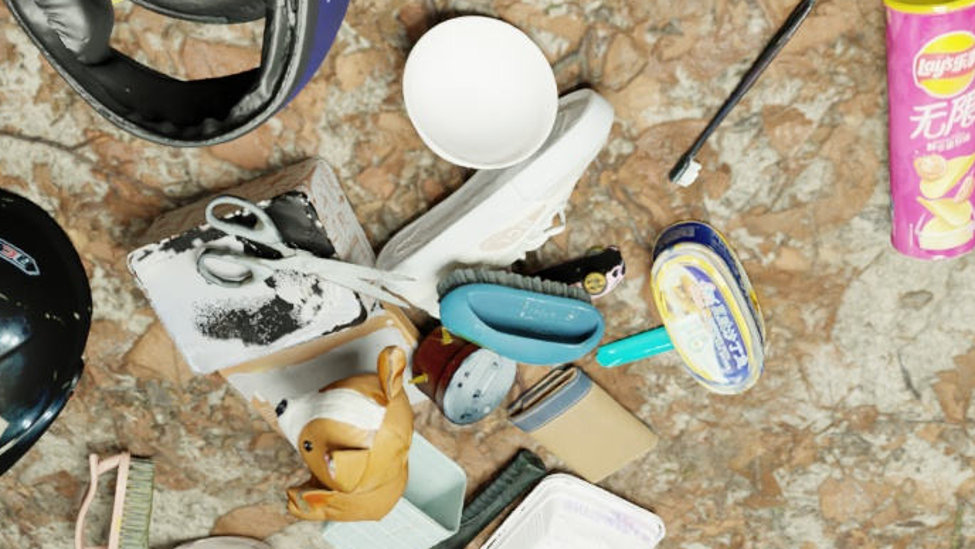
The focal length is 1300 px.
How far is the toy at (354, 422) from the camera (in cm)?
108.0
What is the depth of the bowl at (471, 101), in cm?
98.9
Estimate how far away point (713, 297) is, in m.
1.06
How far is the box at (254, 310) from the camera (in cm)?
112.6
